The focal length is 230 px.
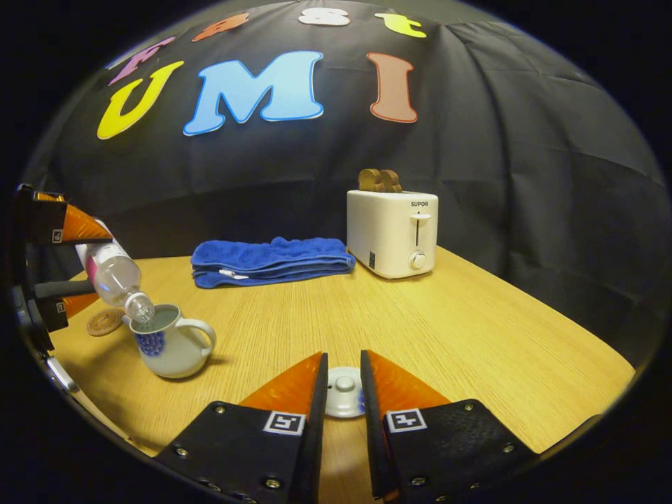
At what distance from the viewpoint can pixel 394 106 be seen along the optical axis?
20.10 inches

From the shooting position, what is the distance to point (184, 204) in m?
0.494

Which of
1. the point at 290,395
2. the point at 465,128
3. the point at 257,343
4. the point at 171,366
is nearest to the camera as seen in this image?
the point at 290,395

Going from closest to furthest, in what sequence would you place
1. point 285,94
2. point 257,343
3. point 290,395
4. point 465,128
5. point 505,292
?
point 290,395 → point 257,343 → point 505,292 → point 285,94 → point 465,128

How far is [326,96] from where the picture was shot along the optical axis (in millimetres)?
469

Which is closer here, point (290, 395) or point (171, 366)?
point (290, 395)

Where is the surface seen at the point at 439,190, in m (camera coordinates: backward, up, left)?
(-0.615, 0.215, -0.317)

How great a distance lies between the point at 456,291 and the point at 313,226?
1.304ft

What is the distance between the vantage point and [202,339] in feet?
0.593

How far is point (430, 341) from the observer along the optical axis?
223mm

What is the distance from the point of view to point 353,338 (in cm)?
24.2

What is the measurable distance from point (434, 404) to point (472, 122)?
2.603ft

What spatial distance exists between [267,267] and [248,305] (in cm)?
11.4

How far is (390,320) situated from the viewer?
275mm

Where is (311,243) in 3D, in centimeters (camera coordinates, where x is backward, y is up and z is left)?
(-52.8, 2.3, 5.7)

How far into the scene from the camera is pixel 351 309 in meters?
0.307

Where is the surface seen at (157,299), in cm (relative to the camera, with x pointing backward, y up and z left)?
(-30.7, -9.6, 32.9)

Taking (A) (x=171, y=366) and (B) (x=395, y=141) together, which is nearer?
(A) (x=171, y=366)

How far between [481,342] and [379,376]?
0.183 meters

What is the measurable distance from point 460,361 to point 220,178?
2.071 feet

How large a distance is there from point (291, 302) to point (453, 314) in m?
0.240

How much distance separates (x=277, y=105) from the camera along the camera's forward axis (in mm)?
453

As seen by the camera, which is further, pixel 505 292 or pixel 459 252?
pixel 459 252
